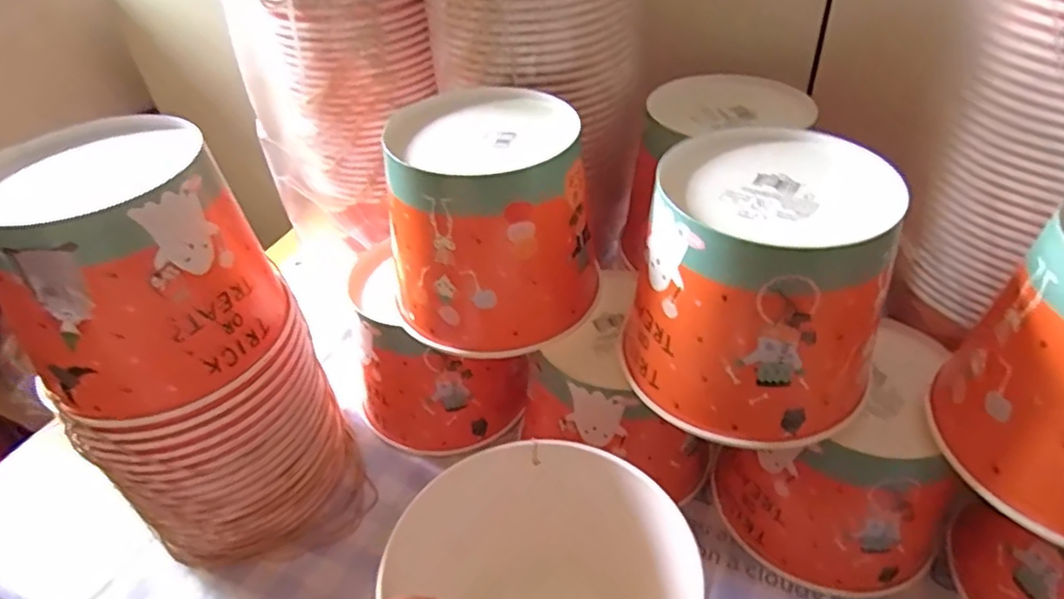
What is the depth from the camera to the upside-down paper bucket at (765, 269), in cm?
39.4
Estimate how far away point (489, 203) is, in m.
0.398
